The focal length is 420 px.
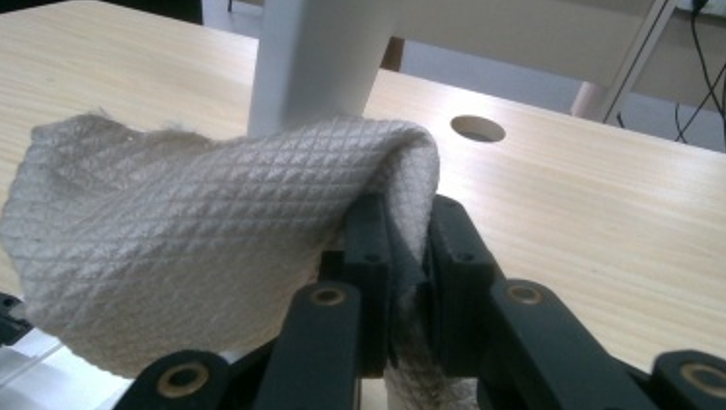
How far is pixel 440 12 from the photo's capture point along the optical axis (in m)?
1.478

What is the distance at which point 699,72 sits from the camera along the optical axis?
50.80 inches

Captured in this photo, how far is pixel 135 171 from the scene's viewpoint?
91 millimetres

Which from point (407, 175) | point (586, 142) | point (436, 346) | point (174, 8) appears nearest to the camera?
point (436, 346)

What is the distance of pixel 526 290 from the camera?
7.0cm

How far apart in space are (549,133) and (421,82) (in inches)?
5.61

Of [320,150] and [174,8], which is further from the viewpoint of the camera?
[174,8]

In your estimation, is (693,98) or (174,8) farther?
(693,98)

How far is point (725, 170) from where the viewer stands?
0.376m

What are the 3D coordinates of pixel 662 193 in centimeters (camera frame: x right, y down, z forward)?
(23.8, -0.9, 33.3)

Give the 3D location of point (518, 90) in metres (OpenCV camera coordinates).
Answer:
(0.803, -0.593, 2.172)

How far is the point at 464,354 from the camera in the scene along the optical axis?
0.247 feet

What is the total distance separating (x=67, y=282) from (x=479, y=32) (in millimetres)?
1596

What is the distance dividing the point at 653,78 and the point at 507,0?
1.753ft

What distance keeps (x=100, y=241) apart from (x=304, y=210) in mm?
39

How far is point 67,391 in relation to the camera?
0.155 metres

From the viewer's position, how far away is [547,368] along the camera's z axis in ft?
0.173
